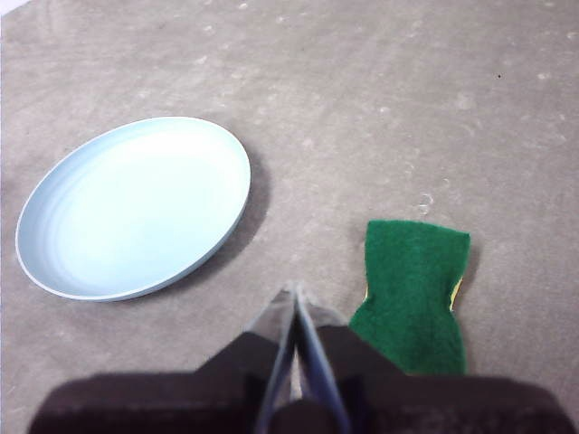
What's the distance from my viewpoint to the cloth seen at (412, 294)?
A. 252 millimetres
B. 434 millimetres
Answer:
A
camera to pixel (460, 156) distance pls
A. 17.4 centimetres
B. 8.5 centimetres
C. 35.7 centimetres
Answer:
C
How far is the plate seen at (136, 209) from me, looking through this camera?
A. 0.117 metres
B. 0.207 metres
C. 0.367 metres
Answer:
C
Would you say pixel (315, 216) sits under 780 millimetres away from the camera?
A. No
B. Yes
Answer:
B
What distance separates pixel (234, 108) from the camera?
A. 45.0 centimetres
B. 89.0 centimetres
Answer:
A
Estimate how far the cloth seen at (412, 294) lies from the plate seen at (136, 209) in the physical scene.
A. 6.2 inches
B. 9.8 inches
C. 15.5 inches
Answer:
B
